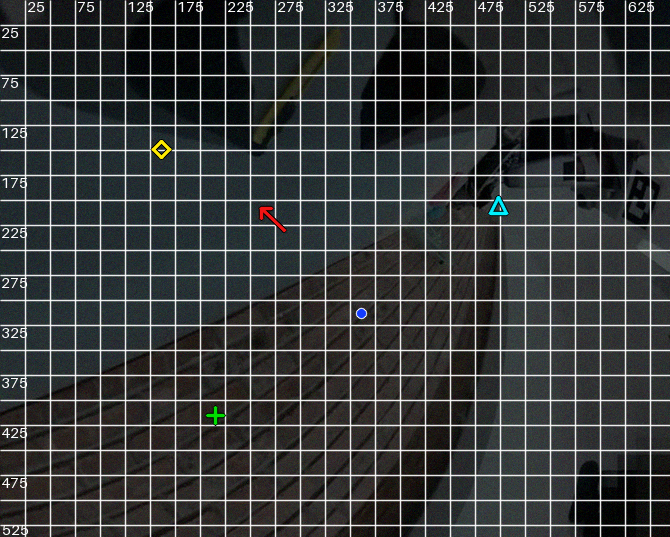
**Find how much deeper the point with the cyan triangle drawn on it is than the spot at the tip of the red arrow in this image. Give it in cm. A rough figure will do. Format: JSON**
{"estimate_cm": 281}

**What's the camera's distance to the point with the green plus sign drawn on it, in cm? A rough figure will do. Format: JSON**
{"estimate_cm": 32}

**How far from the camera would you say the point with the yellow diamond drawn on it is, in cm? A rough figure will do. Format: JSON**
{"estimate_cm": 9}

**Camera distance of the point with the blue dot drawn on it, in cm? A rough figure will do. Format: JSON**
{"estimate_cm": 63}

